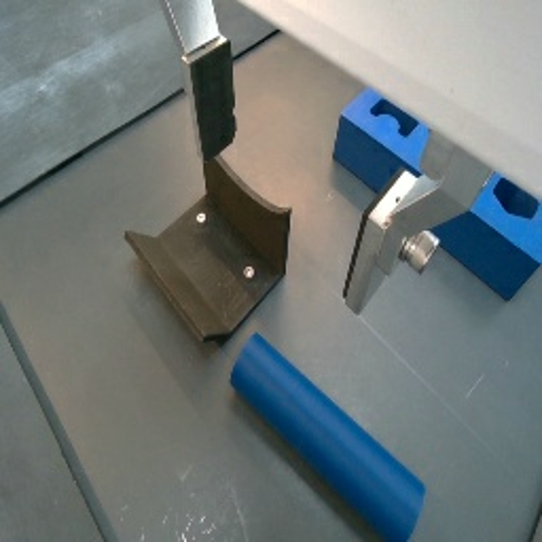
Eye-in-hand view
In camera coordinates, the spot at (202, 269) has a depth of 34 cm.
The picture puts the spot at (401, 128) at a depth of 40 cm.
The range from the camera to the spot at (104, 132) is 42 cm.
Of the spot at (475, 428) and the spot at (51, 123), the one with the larger depth is the spot at (51, 123).
Seen from the camera, the spot at (468, 189) lies at a depth of 9 cm.
The scene depth at the spot at (257, 92) is 48 cm.
